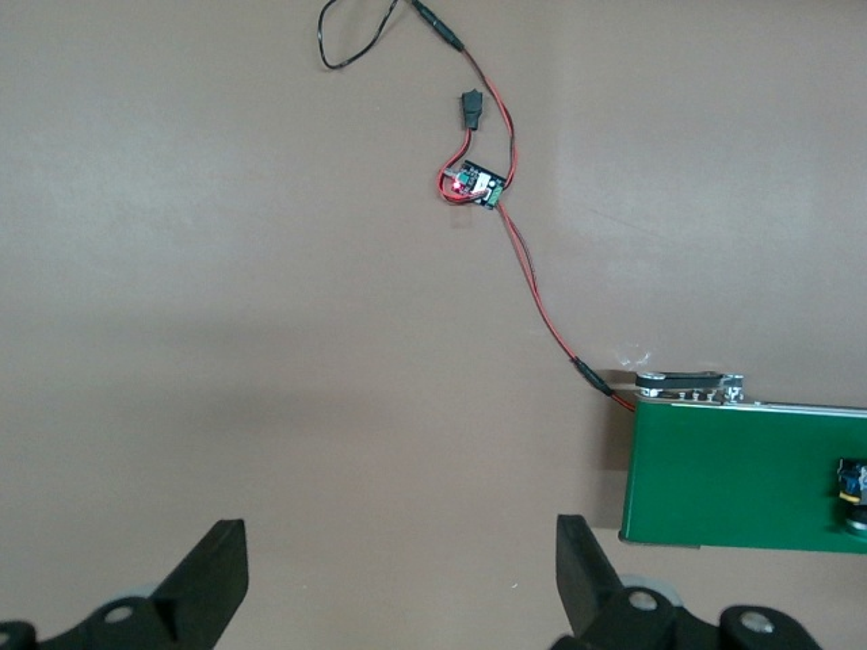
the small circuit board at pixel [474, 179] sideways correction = right 5 cm
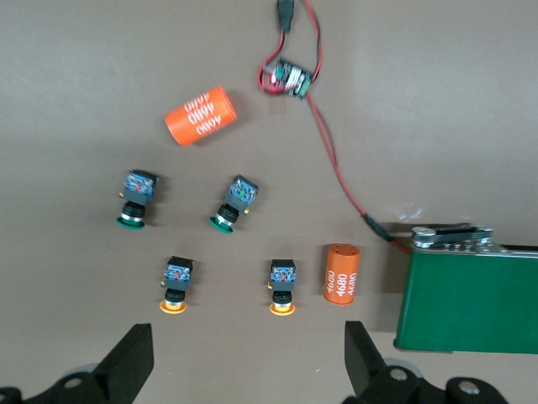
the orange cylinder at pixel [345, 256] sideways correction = right 11 cm
